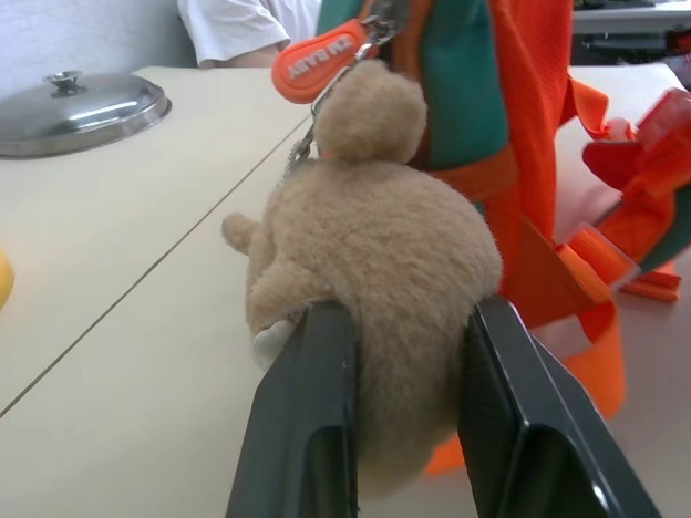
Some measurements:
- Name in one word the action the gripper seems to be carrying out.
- Grasping
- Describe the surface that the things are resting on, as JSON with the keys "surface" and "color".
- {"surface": "table", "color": "off-white"}
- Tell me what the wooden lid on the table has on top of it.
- The lid is metal, with a knob on top.
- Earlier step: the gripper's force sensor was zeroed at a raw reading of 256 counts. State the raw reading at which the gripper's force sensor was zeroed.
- The force sensor was zeroed at a raw reading of 256 counts.
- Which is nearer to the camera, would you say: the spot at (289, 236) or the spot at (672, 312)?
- The spot at (289, 236).
